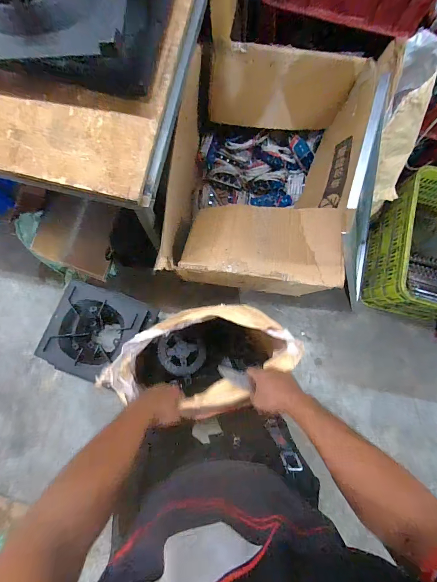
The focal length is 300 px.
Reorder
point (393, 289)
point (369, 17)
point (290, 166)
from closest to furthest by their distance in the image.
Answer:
point (369, 17)
point (290, 166)
point (393, 289)

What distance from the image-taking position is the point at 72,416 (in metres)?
1.243

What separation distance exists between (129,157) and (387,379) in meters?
1.292

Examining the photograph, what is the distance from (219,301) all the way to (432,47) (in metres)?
1.000

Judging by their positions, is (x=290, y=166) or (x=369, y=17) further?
(x=290, y=166)

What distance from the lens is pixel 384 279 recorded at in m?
1.218

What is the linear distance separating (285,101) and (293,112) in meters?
0.042

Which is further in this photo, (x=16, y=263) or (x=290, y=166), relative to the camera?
(x=16, y=263)

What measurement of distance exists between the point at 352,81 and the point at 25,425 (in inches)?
63.14

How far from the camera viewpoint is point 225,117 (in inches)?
34.69

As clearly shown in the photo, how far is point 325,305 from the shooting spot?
1.311 meters

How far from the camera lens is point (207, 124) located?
0.970m

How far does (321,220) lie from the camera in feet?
2.541

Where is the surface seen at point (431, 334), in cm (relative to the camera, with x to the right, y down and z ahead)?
(91.0, 18.4, 130.5)

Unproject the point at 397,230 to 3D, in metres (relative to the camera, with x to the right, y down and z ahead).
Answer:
(0.687, -0.233, 1.171)

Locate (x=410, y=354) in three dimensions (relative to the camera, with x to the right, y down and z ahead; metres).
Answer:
(0.811, 0.268, 1.287)

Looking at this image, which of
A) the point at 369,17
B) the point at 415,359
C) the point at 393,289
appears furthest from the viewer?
the point at 415,359

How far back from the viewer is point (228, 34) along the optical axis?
73.9cm

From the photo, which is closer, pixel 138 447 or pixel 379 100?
pixel 138 447

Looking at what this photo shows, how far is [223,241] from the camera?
756 millimetres

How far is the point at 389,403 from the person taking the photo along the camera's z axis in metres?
1.266

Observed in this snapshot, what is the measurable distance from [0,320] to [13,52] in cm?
109.3

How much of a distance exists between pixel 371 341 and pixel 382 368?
0.121 metres
